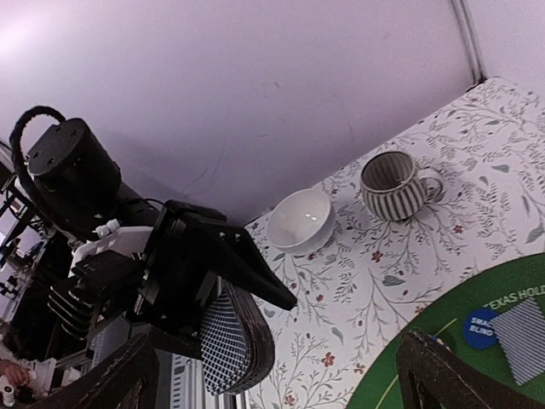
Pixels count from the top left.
**Please report the up or down distance, in the wrist camera image, between the gripper's pointing line and the round blue button. I need it in metres. Leave out the unit. Count down as positive.**
0.148

**From the wrist camera, does the round blue button show up left or right of the gripper?**
right

**How far should I advance the hand so its fingertips are level with the round blue button? I need it in metres. Leave out the unit.**
0.093

